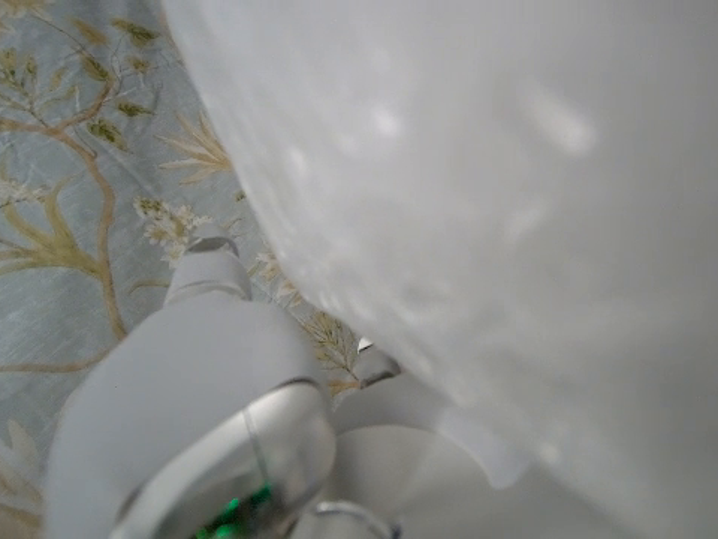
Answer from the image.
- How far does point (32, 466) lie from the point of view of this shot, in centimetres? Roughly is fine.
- 29 cm
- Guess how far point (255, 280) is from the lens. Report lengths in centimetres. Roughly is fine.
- 44 cm
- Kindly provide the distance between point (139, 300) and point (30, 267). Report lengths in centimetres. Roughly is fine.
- 9 cm
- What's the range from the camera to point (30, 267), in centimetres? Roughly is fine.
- 34 cm
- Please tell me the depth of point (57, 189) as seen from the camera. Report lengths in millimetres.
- 374 mm
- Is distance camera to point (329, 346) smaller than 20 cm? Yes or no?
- No
